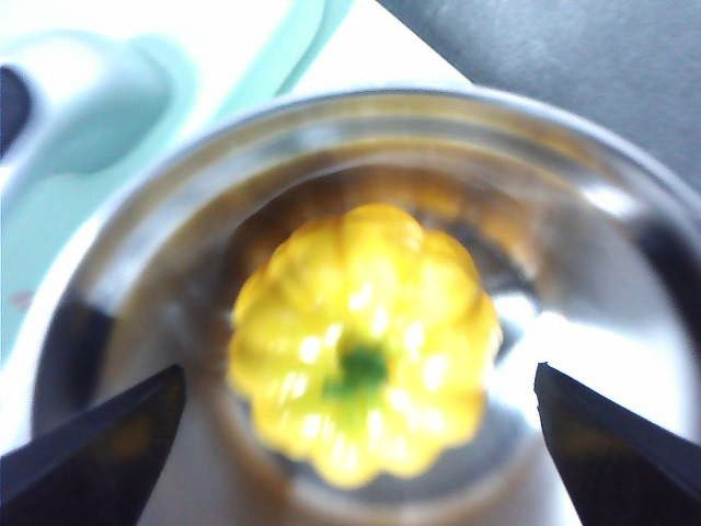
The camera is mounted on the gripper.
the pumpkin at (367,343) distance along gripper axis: 0.3 inches
